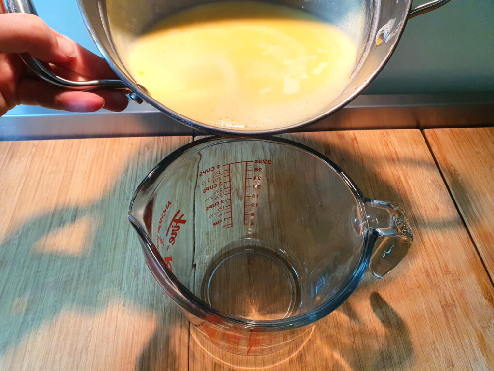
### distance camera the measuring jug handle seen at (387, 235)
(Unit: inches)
12.8 inches

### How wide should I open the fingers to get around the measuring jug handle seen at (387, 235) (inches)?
1.1 inches

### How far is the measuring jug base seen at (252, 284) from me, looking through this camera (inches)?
15.9 inches

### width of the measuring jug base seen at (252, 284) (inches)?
3.1 inches

